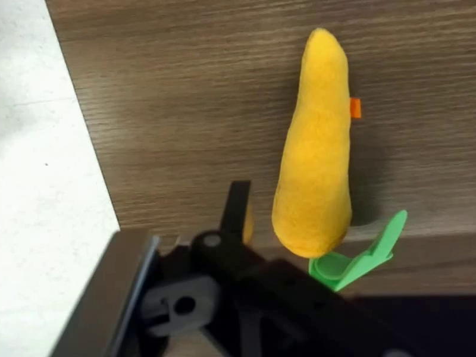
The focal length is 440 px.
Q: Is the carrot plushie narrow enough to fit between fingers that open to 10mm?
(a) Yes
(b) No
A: (b)
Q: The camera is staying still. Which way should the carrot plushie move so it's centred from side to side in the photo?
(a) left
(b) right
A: (a)
